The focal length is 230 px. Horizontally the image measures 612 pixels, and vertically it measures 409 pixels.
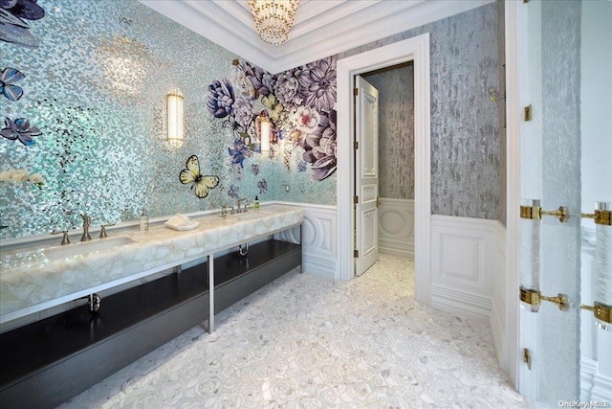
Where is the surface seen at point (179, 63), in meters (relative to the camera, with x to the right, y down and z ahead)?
(-1.20, -1.33, 2.18)

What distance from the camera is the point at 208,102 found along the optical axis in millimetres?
2434

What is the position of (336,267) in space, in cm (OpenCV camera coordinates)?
(38, 80, 292)

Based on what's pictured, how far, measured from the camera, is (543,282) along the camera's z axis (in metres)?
1.01

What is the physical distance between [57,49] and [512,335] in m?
3.37

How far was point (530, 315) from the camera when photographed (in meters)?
1.24

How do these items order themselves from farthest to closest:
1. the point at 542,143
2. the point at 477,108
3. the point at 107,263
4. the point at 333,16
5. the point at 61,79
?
1. the point at 333,16
2. the point at 477,108
3. the point at 61,79
4. the point at 107,263
5. the point at 542,143

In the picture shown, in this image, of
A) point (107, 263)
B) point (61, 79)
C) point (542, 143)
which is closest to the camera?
point (542, 143)

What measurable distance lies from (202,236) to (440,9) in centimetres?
294

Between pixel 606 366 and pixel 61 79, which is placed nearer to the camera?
pixel 606 366

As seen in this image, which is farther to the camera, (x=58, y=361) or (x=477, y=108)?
(x=477, y=108)

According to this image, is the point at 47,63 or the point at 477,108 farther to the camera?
the point at 477,108

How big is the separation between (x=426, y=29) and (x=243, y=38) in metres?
1.97

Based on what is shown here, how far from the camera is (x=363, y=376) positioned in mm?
1441

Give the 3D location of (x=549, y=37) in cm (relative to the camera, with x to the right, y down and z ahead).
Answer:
(107, -73, 100)

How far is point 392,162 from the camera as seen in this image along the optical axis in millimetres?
3920

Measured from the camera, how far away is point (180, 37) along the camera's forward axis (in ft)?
7.17

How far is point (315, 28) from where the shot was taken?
8.70 feet

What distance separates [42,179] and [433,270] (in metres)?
3.20

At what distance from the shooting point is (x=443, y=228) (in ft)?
7.35

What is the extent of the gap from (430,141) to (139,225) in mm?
2759

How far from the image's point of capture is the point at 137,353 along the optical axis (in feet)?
4.69

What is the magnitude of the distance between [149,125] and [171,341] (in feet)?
5.84
